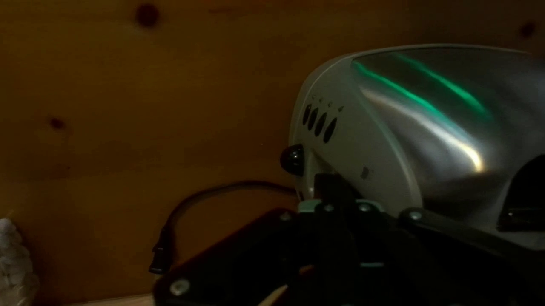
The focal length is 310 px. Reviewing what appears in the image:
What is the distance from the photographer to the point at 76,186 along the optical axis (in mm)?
291

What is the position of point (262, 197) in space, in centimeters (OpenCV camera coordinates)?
(-1.2, 4.5, 32.3)

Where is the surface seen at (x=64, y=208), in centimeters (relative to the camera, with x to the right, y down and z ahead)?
(-19.9, 5.1, 29.7)

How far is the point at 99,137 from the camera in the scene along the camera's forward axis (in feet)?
0.905

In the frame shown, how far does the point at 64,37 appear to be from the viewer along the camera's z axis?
0.243 m

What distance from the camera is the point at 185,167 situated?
0.978 feet

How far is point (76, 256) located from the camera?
31.9 cm

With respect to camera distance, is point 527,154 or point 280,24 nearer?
point 527,154

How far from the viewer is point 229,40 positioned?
0.853 feet

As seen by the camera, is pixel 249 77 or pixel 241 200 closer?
pixel 249 77

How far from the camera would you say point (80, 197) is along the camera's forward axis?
0.969 ft

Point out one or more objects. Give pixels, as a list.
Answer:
- thin black cord [251, 183]

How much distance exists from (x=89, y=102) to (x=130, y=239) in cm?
14.4

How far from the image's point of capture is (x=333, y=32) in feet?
0.884

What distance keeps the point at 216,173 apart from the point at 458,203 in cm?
21.8

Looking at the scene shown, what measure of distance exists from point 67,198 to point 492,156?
332 mm

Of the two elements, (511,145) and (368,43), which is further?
(368,43)

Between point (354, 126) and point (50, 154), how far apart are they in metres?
0.263
